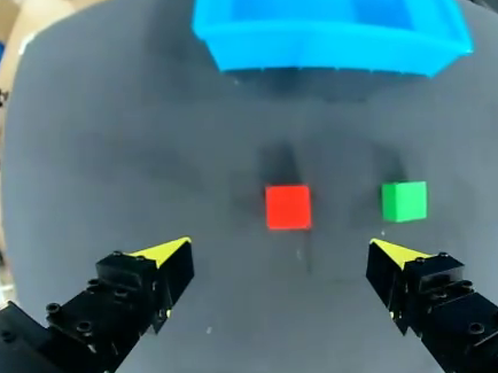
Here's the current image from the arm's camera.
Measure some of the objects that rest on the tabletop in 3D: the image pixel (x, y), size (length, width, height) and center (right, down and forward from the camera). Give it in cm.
green cube: [401, 202]; [3.2, 3.1, 2.8]; [12.7, 1.6, 17.4] cm

